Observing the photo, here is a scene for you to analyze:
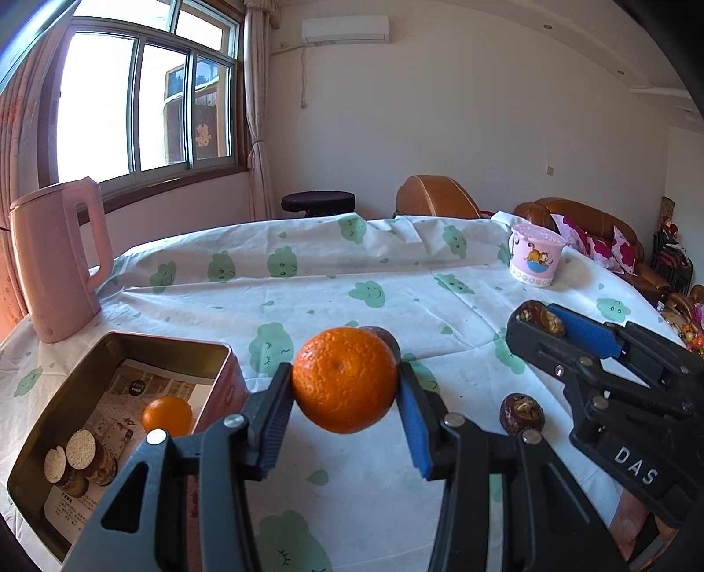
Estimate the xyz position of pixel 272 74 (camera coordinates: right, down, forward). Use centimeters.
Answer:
(-68.4, -214.4, 180.3)

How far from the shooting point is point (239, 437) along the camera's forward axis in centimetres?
7.1

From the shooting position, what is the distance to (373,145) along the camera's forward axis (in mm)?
2118

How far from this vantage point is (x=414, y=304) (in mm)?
313

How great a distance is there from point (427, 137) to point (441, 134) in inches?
5.34

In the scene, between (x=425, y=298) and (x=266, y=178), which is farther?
(x=266, y=178)

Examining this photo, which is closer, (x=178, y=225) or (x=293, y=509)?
(x=293, y=509)

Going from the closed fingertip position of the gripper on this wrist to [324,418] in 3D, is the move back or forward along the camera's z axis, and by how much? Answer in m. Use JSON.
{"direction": "back", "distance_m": 0.033}

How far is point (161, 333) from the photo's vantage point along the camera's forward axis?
253 millimetres

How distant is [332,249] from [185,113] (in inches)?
69.17

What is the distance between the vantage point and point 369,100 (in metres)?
1.899

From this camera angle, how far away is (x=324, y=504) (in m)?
0.123

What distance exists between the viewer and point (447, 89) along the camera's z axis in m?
1.730

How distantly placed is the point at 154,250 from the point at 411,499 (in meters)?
0.456

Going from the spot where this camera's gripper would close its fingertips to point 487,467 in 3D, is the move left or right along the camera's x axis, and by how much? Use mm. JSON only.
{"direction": "right", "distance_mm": 38}

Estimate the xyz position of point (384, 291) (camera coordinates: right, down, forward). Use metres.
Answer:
(0.051, -0.013, 0.343)

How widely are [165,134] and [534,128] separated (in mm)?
3094

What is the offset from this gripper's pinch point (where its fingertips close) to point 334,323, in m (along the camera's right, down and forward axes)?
(-0.010, -0.011, 0.149)

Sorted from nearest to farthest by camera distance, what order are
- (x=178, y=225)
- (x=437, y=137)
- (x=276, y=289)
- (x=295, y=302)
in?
(x=295, y=302) → (x=276, y=289) → (x=178, y=225) → (x=437, y=137)

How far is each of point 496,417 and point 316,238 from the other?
33.1 cm

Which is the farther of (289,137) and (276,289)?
(289,137)

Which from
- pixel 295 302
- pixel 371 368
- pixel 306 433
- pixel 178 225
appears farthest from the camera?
pixel 178 225

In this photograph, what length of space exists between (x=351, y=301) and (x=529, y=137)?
2.813 metres

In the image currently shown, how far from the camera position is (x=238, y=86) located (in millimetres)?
1591

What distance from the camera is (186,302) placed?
30.1cm

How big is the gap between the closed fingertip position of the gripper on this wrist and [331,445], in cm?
6.8

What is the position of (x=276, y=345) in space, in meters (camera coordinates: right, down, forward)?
(-0.064, 0.042, 0.245)
